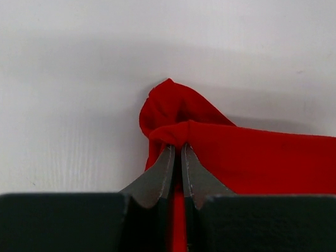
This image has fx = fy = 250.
The camera sees pixel <50, 161> at a depth of 8.5 inches.
The z-distance from the camera to the red cloth at <262, 162> is 5.8 inches.
The camera's distance to pixel <171, 118> comes out to 7.9 inches.
The distance between the lens and pixel <95, 158> is 8.6 inches.
The distance separating pixel <50, 161> and pixel <95, 158> is roughly 1.5 inches.
A straight line from pixel <324, 169> to the red cloth at <262, 162> would be 1.7 inches long.
The camera is separated from pixel <333, 0> by 9.1 inches.
